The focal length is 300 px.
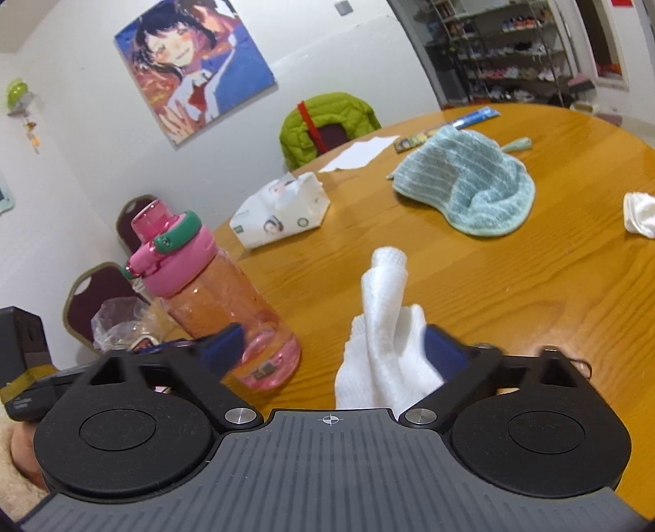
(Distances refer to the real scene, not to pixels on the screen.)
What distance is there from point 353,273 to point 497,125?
1.380 feet

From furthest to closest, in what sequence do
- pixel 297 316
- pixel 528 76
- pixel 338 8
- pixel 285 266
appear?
pixel 528 76, pixel 338 8, pixel 285 266, pixel 297 316

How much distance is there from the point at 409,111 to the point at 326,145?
60.9cm

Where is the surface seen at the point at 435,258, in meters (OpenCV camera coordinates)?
(0.104, 0.001, 0.304)

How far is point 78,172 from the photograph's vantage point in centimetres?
143.3

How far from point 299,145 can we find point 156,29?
3.882 feet

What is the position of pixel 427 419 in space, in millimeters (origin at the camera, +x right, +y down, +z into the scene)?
(20, 35, 57)

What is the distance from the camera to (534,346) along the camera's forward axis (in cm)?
17.6

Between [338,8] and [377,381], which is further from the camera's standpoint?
[338,8]

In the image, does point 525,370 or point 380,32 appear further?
point 380,32

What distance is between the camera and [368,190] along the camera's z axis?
52.0cm

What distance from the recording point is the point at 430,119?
698mm

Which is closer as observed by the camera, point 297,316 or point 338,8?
point 297,316

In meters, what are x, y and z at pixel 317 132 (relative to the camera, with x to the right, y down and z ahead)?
(-0.089, -0.649, 1.490)

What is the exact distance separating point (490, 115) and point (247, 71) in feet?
4.663

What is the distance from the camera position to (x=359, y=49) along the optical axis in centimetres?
147.7

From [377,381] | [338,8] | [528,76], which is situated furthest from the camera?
[528,76]

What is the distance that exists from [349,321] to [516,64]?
326.1 cm

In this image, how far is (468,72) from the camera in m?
2.916

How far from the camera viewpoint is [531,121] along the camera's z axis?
1.439 feet

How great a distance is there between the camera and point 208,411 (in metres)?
0.059

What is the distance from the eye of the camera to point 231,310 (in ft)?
0.753

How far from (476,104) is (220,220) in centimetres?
304.6
